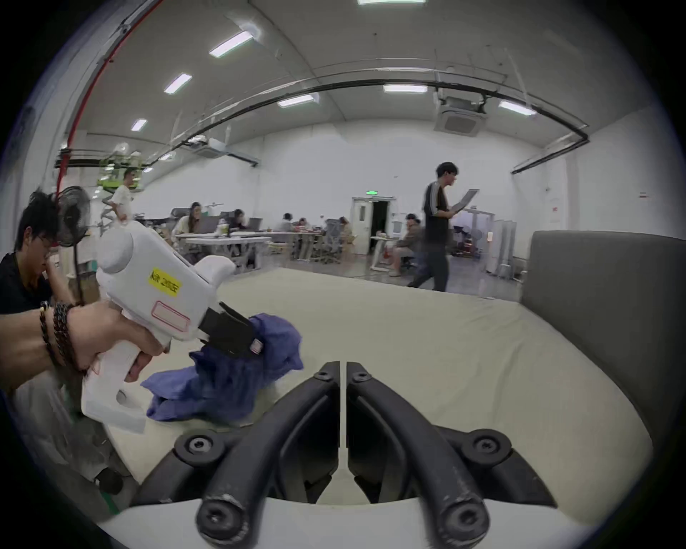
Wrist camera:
**the spot at pixel (245, 311) vs the spot at pixel (357, 109), which is further away
Options: the spot at pixel (357, 109) | the spot at pixel (245, 311)**
the spot at pixel (357, 109)

**Depth-wise, which is further back, the spot at pixel (387, 114) or the spot at pixel (197, 423)?
Options: the spot at pixel (197, 423) | the spot at pixel (387, 114)**
the spot at pixel (387, 114)

**For this image, determine the depth of the spot at pixel (189, 350).
Options: 0.286 m | 0.688 m | 0.443 m**
0.443 m

